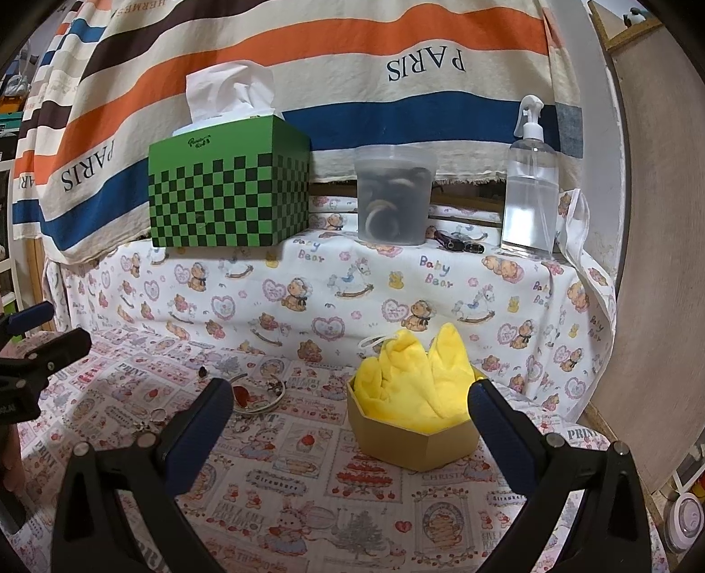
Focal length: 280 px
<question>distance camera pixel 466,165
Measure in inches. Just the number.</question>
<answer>11.7</answer>
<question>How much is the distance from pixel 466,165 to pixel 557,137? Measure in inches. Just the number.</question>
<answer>5.2</answer>
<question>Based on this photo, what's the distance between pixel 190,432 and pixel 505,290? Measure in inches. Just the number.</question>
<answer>11.2</answer>
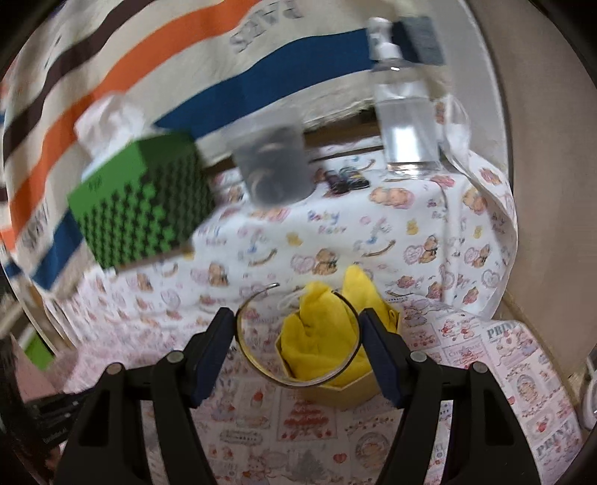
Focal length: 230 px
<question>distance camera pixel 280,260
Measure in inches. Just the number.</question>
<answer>10.3</answer>
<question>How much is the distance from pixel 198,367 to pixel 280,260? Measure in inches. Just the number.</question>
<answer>7.8</answer>
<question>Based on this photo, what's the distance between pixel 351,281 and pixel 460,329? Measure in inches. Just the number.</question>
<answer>5.8</answer>
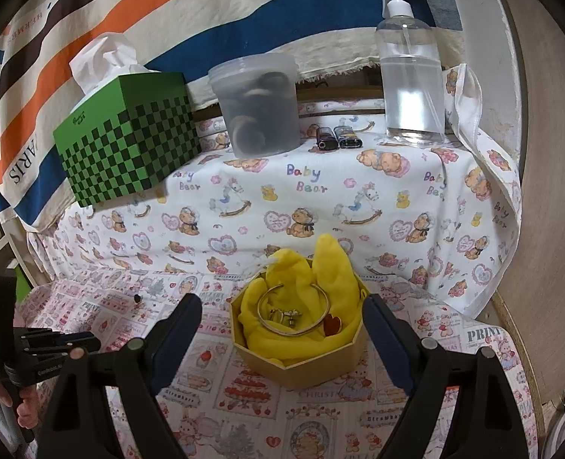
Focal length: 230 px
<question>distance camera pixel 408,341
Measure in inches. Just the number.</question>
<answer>2.7</answer>
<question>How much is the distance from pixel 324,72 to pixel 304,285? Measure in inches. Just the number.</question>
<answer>9.3</answer>
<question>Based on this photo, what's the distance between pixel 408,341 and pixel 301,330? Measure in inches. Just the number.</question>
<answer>4.8</answer>
